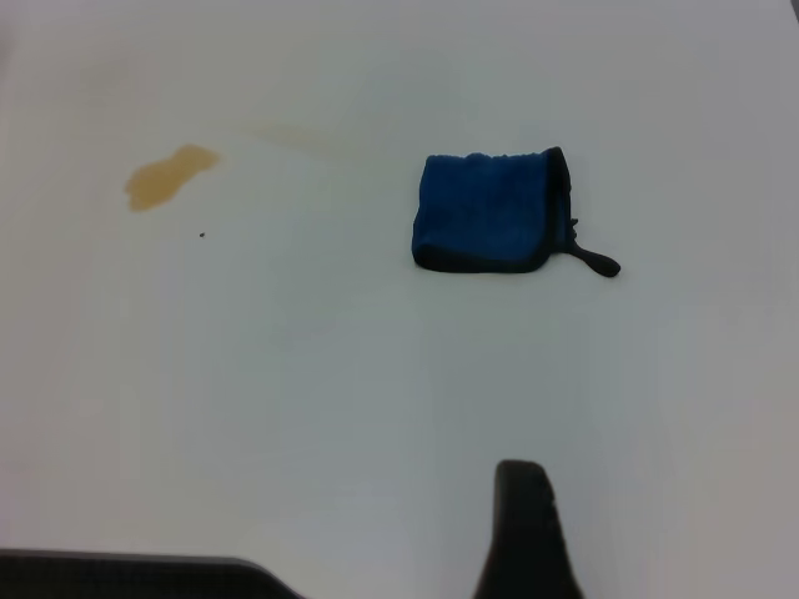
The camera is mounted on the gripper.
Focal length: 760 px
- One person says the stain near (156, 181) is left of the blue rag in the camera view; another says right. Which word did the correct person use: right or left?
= left
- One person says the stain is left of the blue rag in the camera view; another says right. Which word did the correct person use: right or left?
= left
